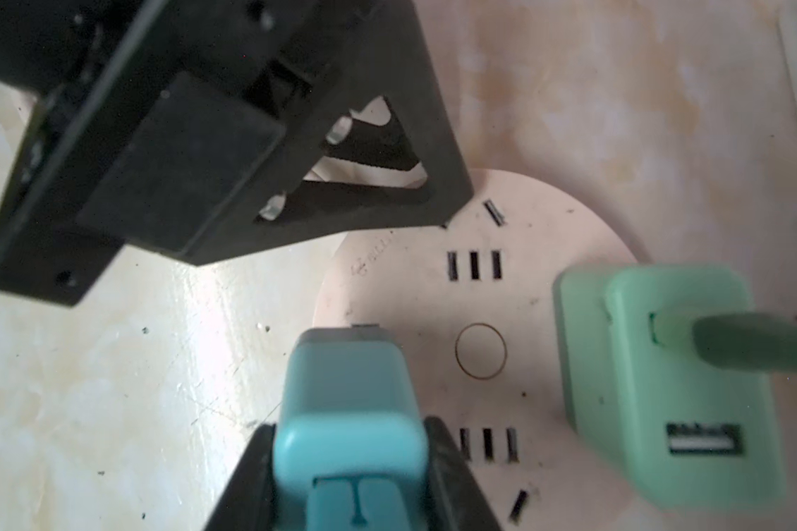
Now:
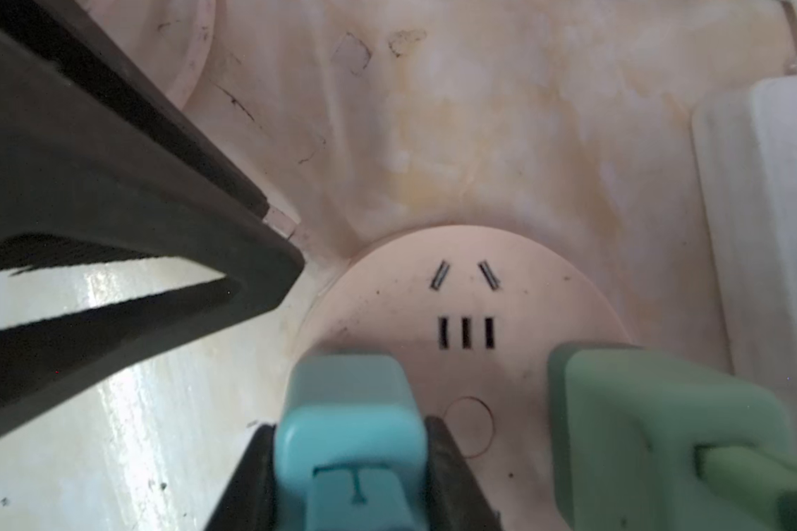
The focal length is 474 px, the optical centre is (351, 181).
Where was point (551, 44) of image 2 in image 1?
out of view
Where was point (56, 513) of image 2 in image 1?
[182, 343]
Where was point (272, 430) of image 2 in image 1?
on the gripper
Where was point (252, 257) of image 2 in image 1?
moved
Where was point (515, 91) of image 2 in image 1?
out of view
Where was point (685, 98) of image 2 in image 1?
out of view
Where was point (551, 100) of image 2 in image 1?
[627, 4]
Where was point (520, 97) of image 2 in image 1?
[595, 3]
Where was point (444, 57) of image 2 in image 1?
out of view
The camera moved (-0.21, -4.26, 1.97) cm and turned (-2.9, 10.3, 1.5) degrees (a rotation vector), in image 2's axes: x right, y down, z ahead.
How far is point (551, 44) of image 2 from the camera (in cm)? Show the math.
Match in image 1: out of view, so can't triangulate
Depth ≈ 15.7 cm
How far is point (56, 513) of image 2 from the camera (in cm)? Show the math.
Match in image 1: (182, 343)
Lens distortion: small, but non-square pixels can throw off triangulation
Depth ≈ 13.7 cm
